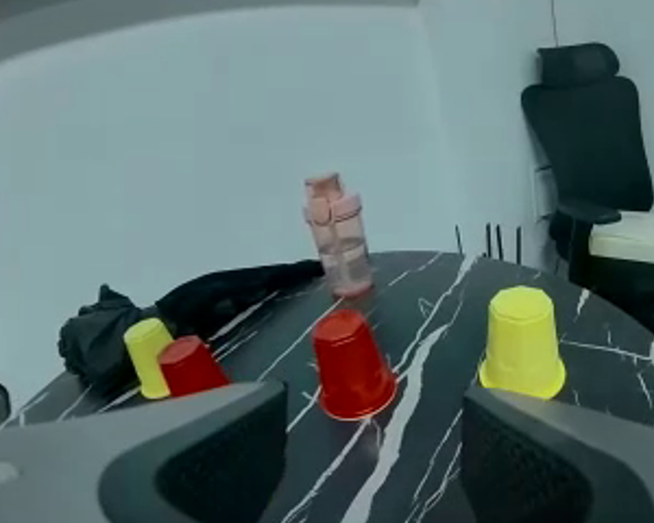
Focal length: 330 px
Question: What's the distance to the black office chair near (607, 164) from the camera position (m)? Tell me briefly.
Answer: 0.907 metres.

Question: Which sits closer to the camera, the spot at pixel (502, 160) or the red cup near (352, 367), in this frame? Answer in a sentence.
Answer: The red cup near (352, 367) is in front.

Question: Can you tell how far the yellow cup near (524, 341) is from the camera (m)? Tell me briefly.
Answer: Somewhere near 0.217 metres.

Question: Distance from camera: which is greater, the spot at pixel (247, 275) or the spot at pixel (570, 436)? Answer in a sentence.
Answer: It's the spot at pixel (247, 275).

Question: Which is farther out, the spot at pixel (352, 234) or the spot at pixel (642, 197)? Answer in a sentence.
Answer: My answer is the spot at pixel (642, 197).

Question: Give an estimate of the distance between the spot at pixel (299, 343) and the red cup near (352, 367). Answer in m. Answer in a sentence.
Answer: It comes to 0.154 metres.

